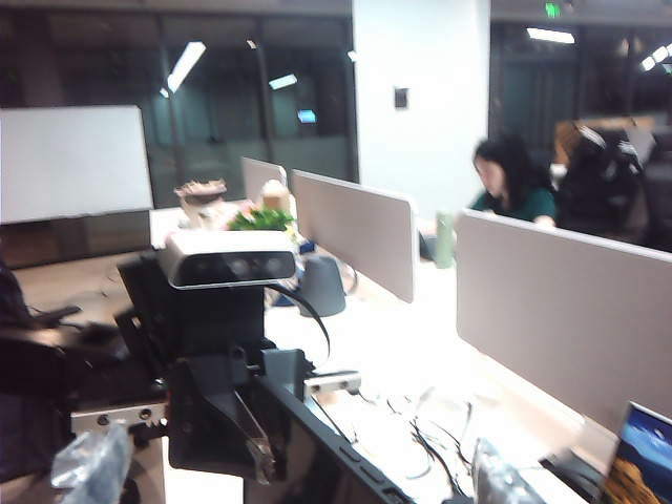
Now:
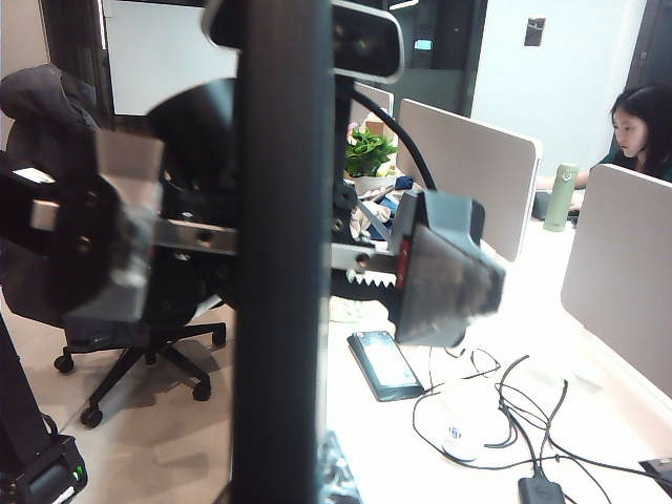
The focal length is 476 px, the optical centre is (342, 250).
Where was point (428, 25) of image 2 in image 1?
[309, 98]
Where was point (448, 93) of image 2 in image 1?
[337, 155]
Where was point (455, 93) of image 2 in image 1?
[342, 154]
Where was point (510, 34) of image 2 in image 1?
[381, 100]
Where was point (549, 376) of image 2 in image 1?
[454, 402]
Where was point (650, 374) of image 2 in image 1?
[535, 382]
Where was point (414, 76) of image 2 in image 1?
[303, 143]
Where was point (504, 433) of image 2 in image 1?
[424, 462]
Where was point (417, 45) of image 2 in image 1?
[301, 115]
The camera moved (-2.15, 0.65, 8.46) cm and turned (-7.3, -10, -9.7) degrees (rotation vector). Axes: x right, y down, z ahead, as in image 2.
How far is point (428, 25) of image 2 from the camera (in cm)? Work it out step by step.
Match in image 1: (309, 98)
Lens distortion: small
Corrected for the turn = (309, 98) rotated by (7.3, 10, 9.7) degrees = (426, 30)
Disparity in y = 30 − 25 = 5 px, too small to triangulate
Depth by eye ≈ 453.1 cm
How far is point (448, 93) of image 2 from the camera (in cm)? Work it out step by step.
Match in image 1: (337, 155)
Lens distortion: small
Corrected for the turn = (337, 155) rotated by (7.3, 10, 9.7) degrees = (444, 96)
Disparity in x = 444 − 448 = -4 px, too small to triangulate
Depth by eye ≈ 471.2 cm
